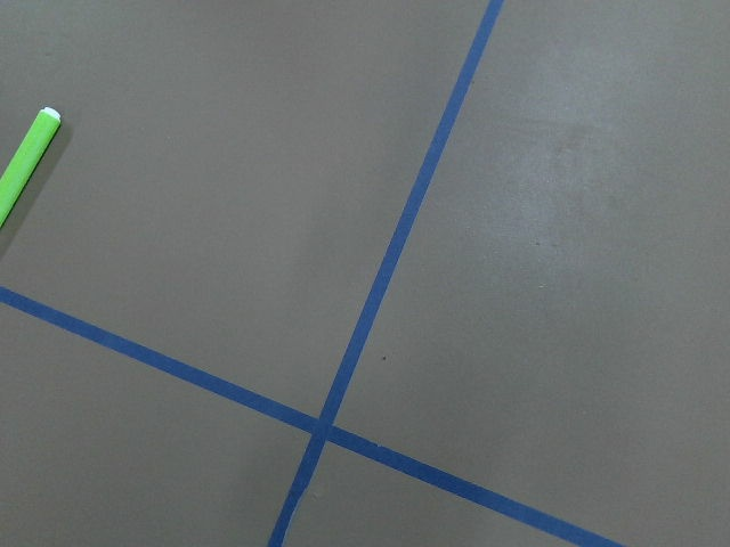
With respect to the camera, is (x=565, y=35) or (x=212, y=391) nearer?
(x=212, y=391)

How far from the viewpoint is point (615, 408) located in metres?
0.332

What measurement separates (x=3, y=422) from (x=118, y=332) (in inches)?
3.79

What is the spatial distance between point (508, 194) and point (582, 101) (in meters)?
0.092

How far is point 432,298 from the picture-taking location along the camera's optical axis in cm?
35.7

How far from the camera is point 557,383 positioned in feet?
1.109

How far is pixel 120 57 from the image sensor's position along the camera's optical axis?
42.3 cm

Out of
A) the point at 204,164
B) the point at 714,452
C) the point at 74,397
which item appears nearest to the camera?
the point at 714,452

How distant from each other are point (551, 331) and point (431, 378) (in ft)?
0.279

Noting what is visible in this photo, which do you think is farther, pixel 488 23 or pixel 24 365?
pixel 488 23

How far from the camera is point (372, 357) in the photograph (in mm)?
351

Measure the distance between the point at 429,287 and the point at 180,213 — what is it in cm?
18.9

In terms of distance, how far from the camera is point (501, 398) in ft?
1.110

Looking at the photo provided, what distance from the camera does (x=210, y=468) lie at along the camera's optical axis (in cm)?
34.1

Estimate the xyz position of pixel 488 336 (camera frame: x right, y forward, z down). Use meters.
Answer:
(0.082, 0.348, 0.043)

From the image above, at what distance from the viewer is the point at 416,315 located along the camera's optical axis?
0.355 meters

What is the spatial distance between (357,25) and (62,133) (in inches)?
9.68

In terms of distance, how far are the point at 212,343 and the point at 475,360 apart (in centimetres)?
17.7

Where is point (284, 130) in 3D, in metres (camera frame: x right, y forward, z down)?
(-0.061, 0.396, -0.106)

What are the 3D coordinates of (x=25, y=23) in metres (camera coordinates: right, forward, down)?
(-0.285, 0.438, -0.208)

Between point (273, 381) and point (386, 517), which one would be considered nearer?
point (386, 517)

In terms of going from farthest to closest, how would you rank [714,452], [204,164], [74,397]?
1. [204,164]
2. [74,397]
3. [714,452]

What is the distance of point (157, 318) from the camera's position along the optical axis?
36.8 centimetres
